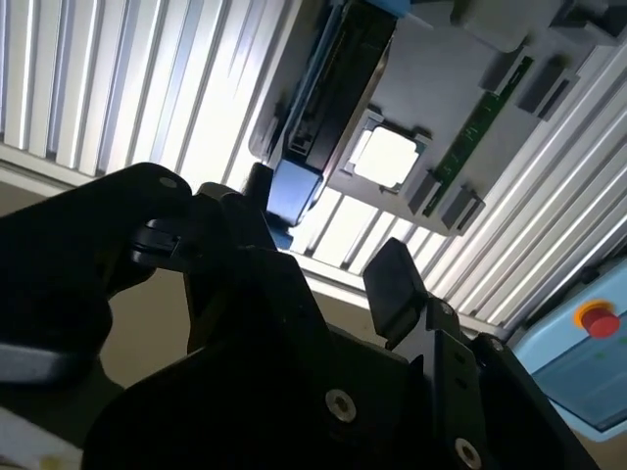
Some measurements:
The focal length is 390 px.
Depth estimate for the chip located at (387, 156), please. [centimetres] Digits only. 30.1
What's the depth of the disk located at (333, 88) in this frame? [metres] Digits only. 0.154
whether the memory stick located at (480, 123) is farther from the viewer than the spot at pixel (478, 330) no
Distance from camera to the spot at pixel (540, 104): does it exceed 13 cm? yes
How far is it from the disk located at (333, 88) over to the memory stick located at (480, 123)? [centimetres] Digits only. 17.8
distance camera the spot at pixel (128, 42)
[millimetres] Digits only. 273
